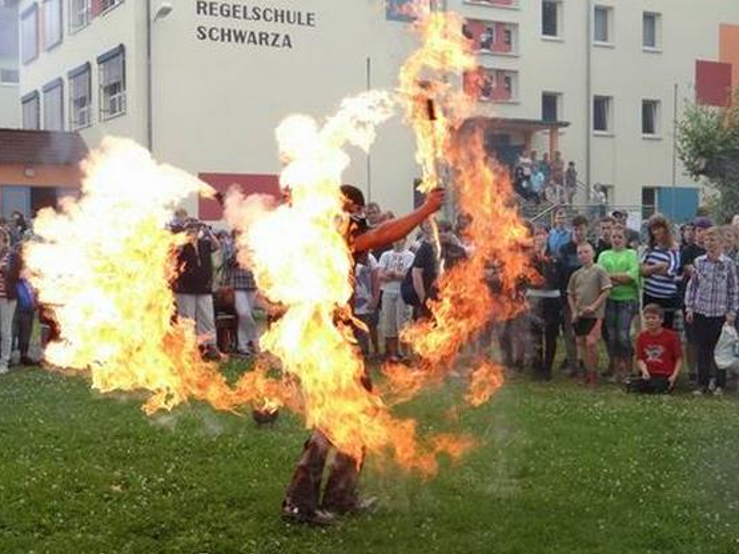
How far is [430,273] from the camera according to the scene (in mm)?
12752

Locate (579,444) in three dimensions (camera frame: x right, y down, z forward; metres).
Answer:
(1.77, 1.41, 8.71)

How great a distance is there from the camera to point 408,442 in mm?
6919

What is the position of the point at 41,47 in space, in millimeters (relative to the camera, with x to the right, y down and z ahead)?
(-10087, -7073, 31606)

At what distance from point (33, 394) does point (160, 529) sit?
513 centimetres

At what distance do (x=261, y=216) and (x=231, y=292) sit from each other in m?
7.56

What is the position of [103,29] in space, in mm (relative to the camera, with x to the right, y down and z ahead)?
(-6985, -6478, 26916)

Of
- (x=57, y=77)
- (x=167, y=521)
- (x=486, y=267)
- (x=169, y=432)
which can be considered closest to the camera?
(x=167, y=521)

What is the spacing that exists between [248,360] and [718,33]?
2486cm

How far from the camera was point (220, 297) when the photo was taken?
14.1 m

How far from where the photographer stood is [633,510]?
6.88m

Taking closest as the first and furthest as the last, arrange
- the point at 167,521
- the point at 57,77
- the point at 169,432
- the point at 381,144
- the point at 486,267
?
the point at 167,521, the point at 169,432, the point at 486,267, the point at 381,144, the point at 57,77

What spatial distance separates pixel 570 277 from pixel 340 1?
1344cm

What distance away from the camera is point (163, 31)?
2472 cm

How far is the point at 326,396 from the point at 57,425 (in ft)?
12.6

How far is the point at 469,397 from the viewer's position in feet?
35.3

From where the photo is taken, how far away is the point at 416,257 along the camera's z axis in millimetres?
12937

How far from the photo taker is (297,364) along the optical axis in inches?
258

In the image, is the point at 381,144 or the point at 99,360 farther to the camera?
the point at 381,144

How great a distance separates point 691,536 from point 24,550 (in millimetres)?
4049

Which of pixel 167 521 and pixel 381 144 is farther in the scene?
pixel 381 144

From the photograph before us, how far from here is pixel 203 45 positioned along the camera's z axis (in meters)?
24.8

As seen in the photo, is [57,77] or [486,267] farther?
[57,77]
